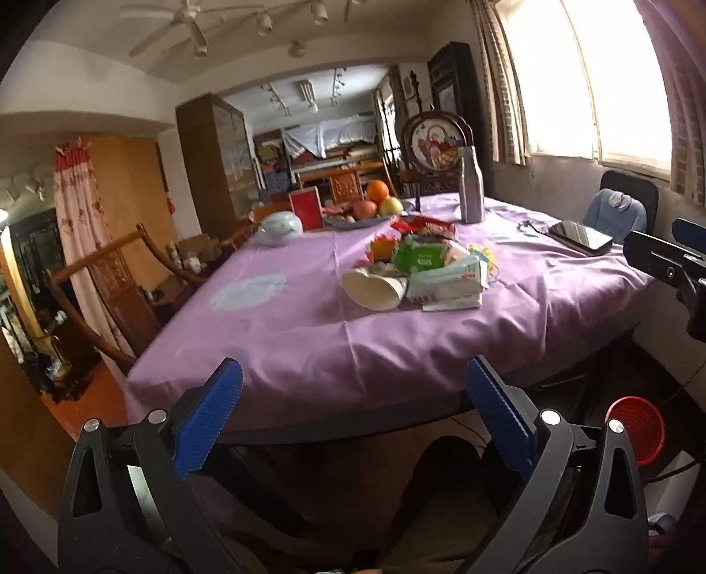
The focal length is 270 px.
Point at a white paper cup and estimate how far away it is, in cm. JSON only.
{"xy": [373, 292], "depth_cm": 34.6}
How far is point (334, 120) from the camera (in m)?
4.28
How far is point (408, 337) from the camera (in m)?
0.27
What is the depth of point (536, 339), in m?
0.26
